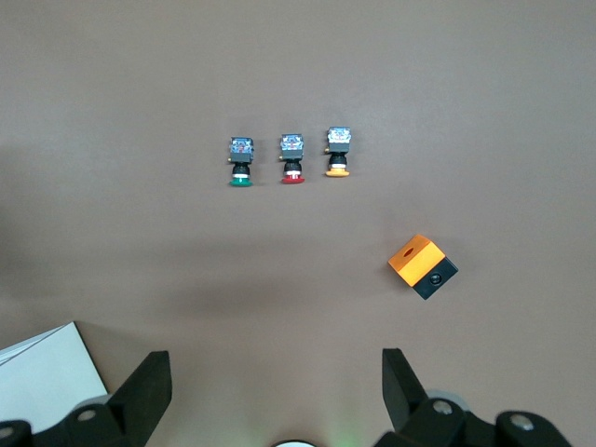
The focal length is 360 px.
Q1. How far into the scene is the point at [561, 333], counting from the camera, in mm?
A1. ~650 millimeters

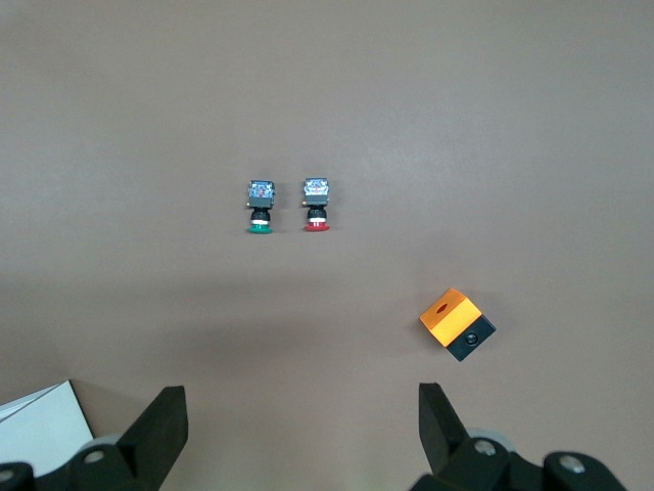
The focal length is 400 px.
Q2. How far into the scene is the point at [319, 29], counting from the camera, in mm?
A2. ~600 millimeters

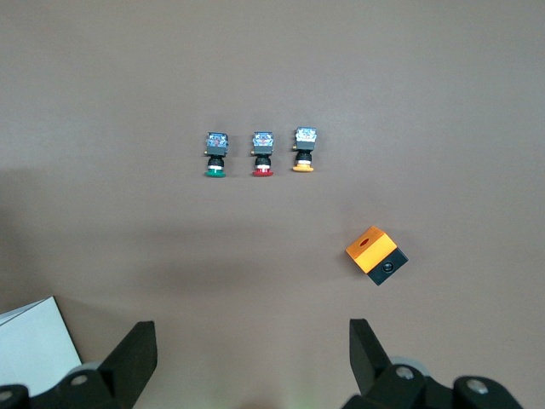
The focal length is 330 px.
Q3. How far into the scene is the point at [65, 367], counting from the camera, in mm?
A3. ~635 millimeters

